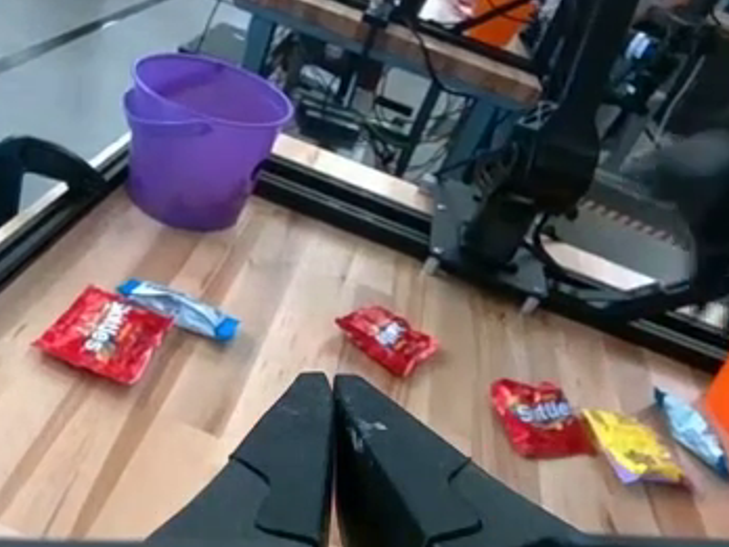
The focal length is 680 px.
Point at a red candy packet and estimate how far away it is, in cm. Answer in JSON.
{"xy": [105, 336], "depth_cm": 46.1}
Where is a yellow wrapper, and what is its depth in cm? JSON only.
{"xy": [639, 455], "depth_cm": 52.8}
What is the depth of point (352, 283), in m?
0.629
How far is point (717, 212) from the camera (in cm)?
41.9
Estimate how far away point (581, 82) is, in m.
0.597
